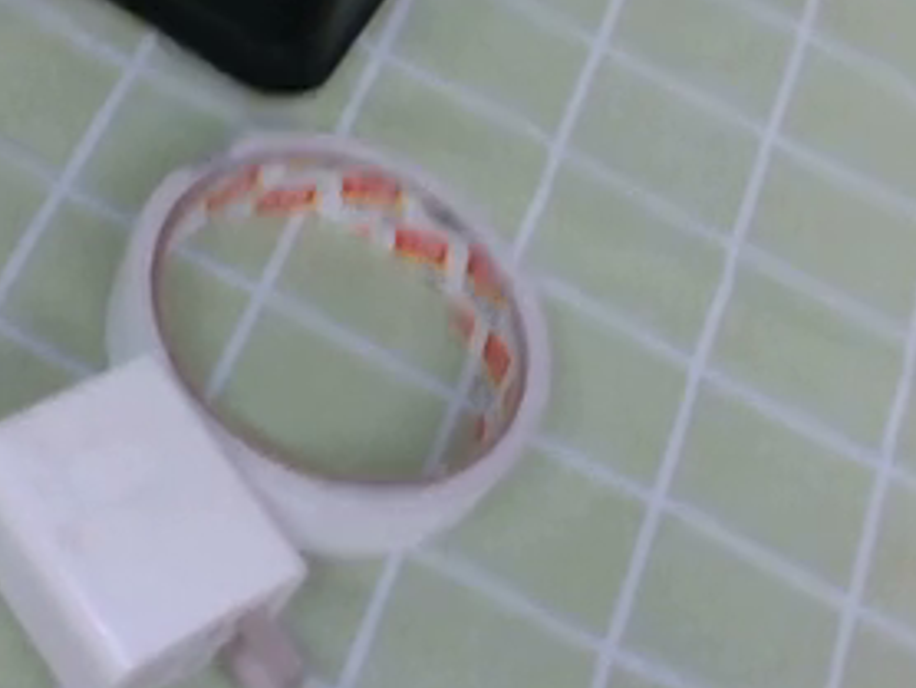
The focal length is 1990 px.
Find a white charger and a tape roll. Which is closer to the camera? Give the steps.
White charger: at (103, 508), depth: about 36.7 cm
Tape roll: at (324, 179), depth: about 44.8 cm
Comparison: 36.7 < 44.8
Answer: white charger
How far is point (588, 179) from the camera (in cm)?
48.9
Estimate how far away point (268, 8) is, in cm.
45.5
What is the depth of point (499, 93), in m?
0.495
